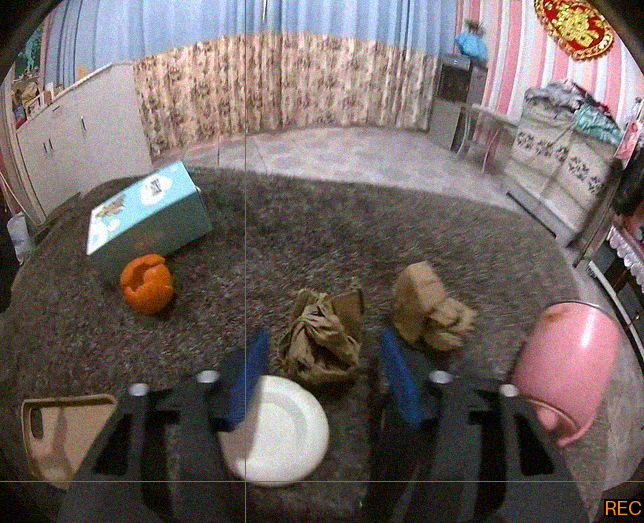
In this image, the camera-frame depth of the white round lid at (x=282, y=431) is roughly 96 millimetres.
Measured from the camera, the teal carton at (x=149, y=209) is 156 millimetres away.
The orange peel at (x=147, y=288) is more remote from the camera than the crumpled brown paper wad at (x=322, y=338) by 31 millimetres.
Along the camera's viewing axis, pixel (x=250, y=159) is 1569 millimetres out.
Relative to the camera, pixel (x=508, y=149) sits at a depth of 1569 millimetres.
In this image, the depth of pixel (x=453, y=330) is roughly 127 millimetres.
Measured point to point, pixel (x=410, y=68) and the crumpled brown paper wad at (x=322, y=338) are 2743 millimetres apart.
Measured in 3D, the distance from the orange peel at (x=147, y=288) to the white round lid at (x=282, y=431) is 123 millimetres.
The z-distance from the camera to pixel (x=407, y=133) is 2279 millimetres.
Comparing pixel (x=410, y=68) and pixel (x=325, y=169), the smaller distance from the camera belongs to pixel (x=325, y=169).
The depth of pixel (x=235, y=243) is 195 millimetres.
